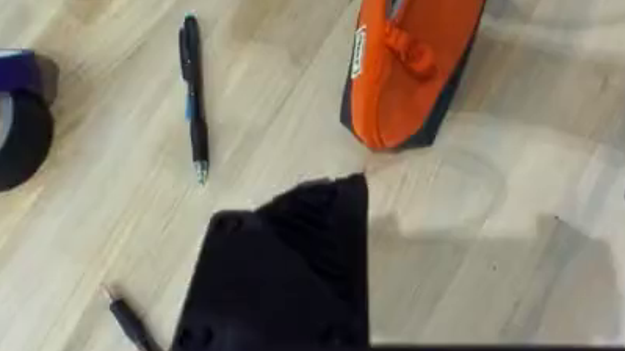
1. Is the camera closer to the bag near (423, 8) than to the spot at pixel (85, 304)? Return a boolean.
true
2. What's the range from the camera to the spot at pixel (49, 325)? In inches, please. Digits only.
18.3
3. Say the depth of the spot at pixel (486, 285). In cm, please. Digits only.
40.5
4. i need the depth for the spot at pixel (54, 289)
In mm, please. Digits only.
471
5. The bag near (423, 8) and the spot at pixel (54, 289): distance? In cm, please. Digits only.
35.2
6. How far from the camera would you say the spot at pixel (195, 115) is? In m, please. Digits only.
0.467
